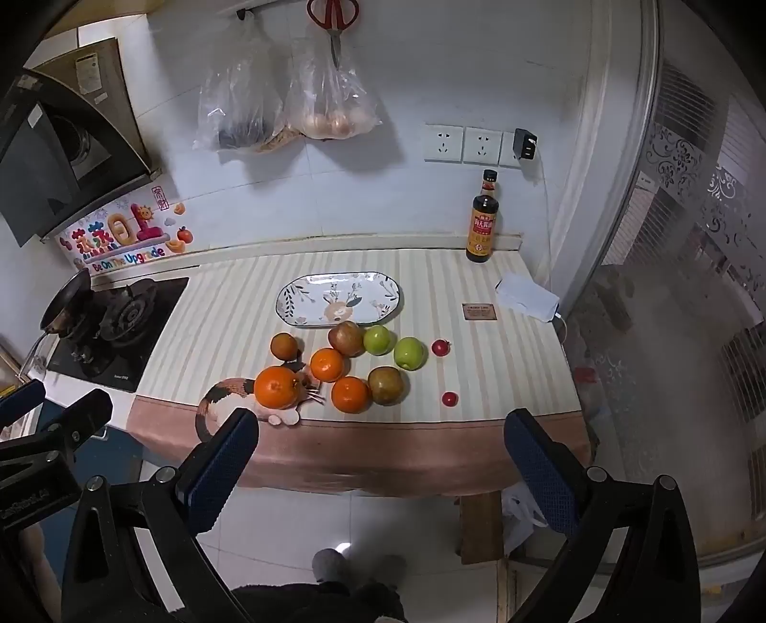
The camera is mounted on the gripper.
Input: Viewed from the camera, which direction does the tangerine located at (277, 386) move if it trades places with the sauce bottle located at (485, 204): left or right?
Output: Right
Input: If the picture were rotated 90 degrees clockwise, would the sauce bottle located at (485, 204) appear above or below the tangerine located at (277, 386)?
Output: Below
